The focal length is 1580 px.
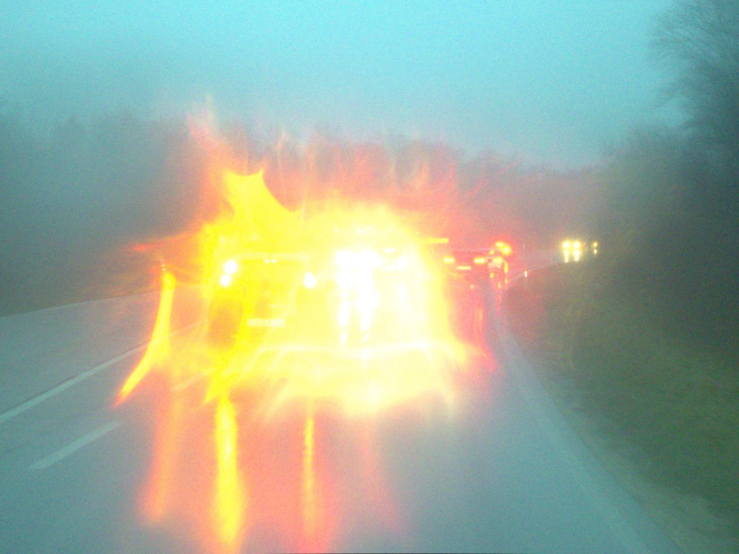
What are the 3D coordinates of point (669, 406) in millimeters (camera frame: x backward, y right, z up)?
(-15757, 2991, -1286)

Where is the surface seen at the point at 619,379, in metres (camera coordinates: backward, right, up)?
(-18.17, 2.87, -1.17)

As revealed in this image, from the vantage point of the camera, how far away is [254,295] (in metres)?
21.1

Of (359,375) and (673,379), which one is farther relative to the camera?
(359,375)

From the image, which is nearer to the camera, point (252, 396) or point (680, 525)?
point (680, 525)

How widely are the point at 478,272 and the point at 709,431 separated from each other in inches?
1729

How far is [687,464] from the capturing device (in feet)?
38.1

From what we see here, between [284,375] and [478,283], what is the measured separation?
36.5 metres

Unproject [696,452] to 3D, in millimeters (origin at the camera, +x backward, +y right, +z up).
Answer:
(-12144, 2514, -1342)

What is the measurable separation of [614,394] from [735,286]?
17739 millimetres

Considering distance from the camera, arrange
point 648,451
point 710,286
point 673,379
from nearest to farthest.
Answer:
point 648,451, point 673,379, point 710,286

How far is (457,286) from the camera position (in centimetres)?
5729

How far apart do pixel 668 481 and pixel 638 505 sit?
2.67ft

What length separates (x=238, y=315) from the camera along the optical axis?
827 inches

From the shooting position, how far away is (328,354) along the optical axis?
21.2 metres

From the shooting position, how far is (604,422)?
1508 cm

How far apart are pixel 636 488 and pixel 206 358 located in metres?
10.7

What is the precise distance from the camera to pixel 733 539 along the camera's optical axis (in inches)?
350

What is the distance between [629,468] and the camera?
38.4 feet

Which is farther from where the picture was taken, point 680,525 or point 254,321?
point 254,321

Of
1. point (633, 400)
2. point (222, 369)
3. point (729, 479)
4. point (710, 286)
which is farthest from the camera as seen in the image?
point (710, 286)

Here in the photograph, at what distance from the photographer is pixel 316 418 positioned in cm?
2099

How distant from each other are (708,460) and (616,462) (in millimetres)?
694
